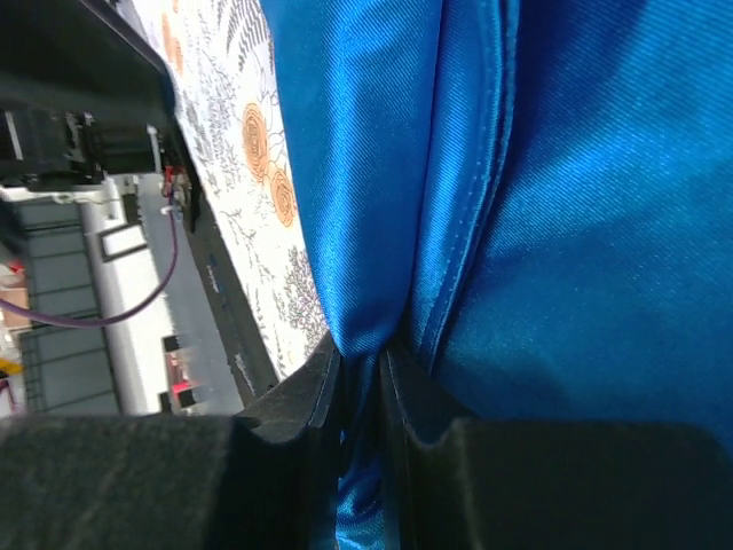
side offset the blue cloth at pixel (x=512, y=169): right by 3.2cm
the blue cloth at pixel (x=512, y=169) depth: 9.4cm
